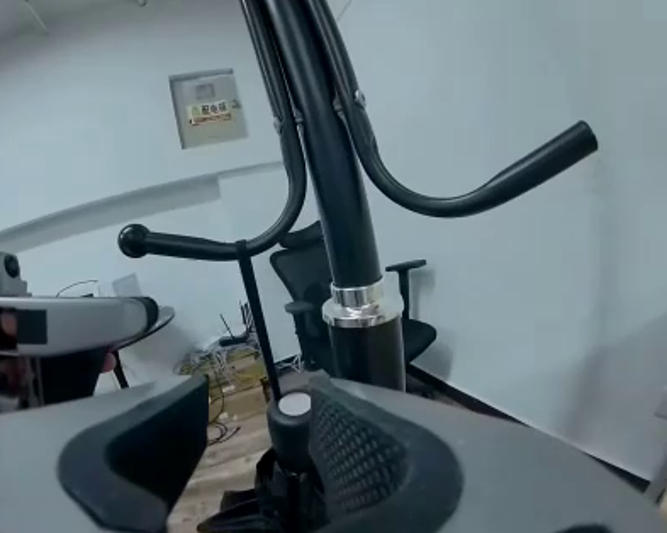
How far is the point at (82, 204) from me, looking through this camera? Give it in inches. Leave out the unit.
41.1
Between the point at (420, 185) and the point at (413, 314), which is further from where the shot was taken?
point at (413, 314)
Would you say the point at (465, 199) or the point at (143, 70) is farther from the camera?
point at (143, 70)
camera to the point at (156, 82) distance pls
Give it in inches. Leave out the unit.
46.8
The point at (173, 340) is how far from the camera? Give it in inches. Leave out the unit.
56.8
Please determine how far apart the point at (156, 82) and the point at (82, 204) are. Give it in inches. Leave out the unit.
37.9
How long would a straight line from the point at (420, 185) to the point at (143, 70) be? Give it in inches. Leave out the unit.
73.5
